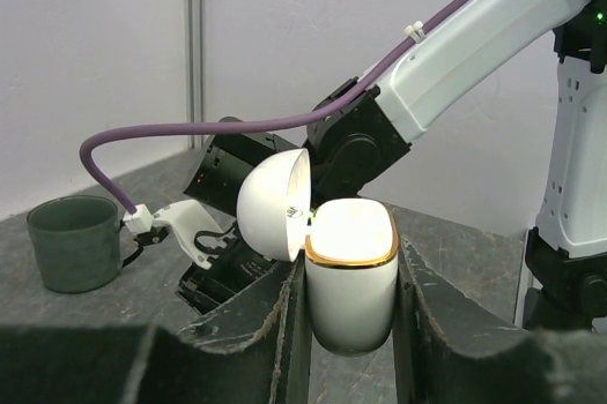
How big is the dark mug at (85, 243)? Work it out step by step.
Actual span ≈ 11.5 cm
Edge pixels: (72, 197), (98, 287)
Span in the image = √((98 − 72)² + (287 − 197)²) = 94 px
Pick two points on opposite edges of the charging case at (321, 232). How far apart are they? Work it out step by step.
Actual span ≈ 5.5 cm
Edge pixels: (267, 158), (390, 326)
Span in the image = √((390 − 267)² + (326 − 158)²) = 208 px
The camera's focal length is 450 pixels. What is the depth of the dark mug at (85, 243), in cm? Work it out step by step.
Depth = focal length × actual span ÷ span in the image = 450 × 11.5 ÷ 94 = 55.1 cm
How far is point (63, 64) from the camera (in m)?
0.70
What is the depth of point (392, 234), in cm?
11.1
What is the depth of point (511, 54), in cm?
34.6
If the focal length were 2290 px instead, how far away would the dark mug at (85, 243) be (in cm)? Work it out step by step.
Depth = focal length × actual span ÷ span in the image = 2290 × 11.5 ÷ 94 = 280.2 cm
